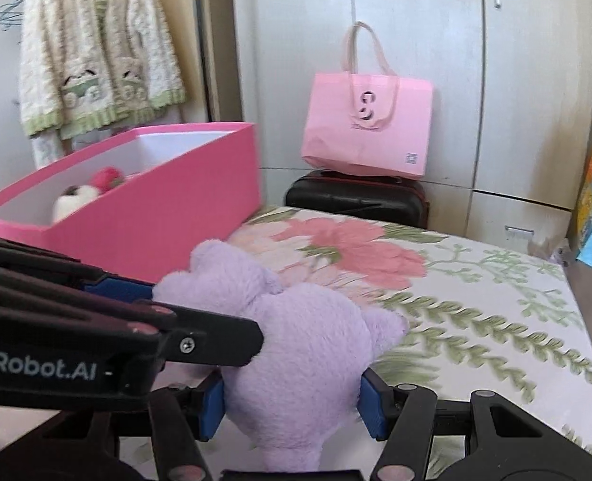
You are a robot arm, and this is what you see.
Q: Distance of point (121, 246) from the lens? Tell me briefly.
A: Point (121, 246) is at a depth of 9.4 inches.
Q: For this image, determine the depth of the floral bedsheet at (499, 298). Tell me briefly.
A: The estimated depth of the floral bedsheet at (499, 298) from the camera is 11.0 inches.
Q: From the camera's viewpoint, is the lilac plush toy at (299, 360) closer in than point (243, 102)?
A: yes
